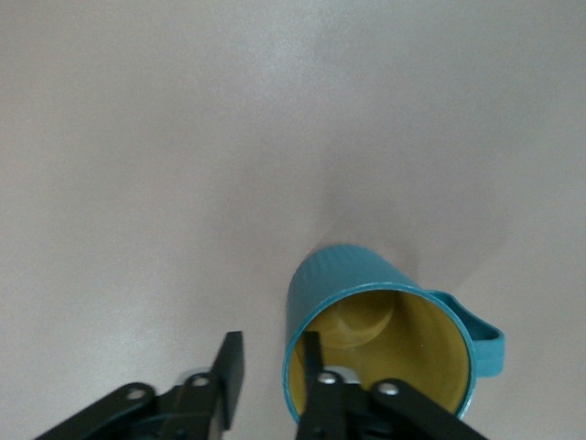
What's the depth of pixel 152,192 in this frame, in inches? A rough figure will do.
Approximately 9 inches.
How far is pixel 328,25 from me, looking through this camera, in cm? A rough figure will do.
Approximately 22 centimeters.
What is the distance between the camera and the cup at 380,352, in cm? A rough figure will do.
Approximately 21 centimeters.
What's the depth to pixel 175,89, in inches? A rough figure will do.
Approximately 9 inches.
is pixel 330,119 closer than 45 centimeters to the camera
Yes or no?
Yes.
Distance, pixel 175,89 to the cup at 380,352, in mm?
Approximately 205 millimeters.
